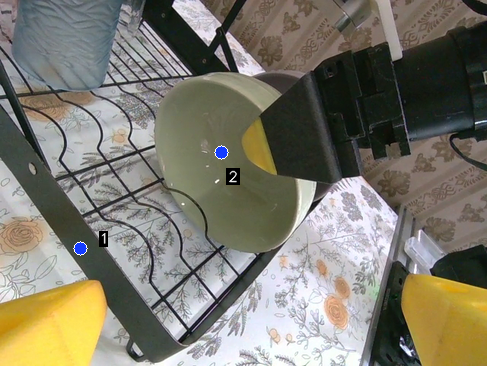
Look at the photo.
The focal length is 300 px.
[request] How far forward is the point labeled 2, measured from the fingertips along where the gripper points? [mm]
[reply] ~200 mm.
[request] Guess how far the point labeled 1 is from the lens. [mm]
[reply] ~193 mm.
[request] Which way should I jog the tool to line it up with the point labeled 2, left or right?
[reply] Left.
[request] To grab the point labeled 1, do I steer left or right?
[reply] Left.
